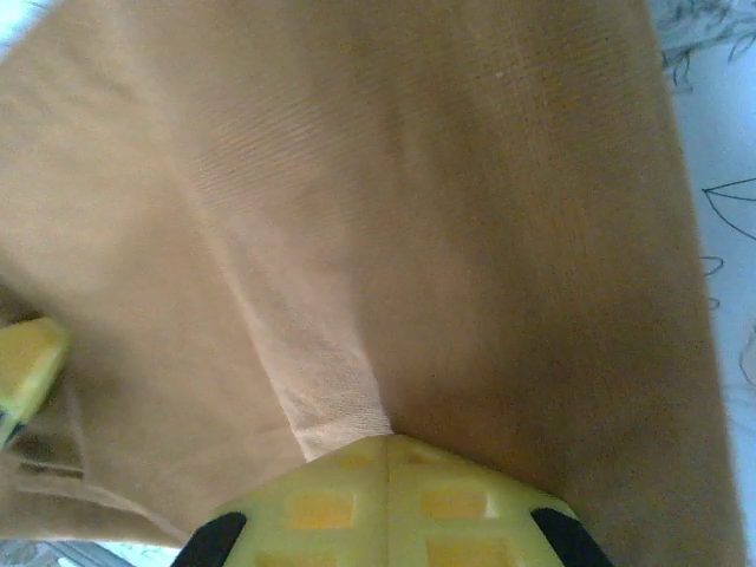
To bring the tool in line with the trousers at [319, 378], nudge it left.
